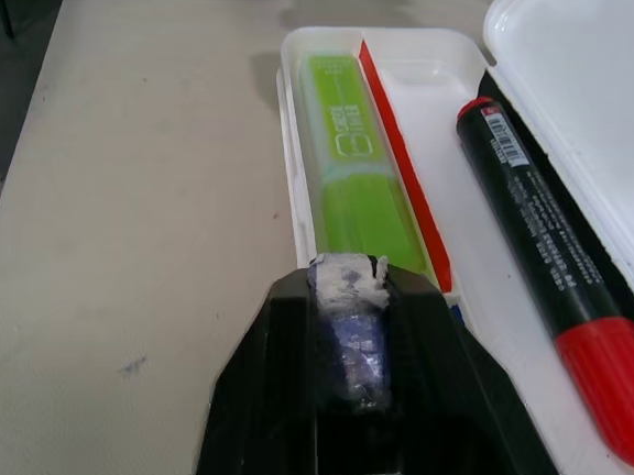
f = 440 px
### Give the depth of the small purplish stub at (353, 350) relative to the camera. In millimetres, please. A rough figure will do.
74 millimetres.

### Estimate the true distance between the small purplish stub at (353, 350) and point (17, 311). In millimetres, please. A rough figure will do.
107 millimetres.

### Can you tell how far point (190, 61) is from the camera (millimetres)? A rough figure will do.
212 millimetres.

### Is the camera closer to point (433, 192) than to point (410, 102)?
Yes.

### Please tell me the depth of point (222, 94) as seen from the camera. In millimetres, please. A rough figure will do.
197 millimetres.

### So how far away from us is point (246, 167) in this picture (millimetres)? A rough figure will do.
168 millimetres.

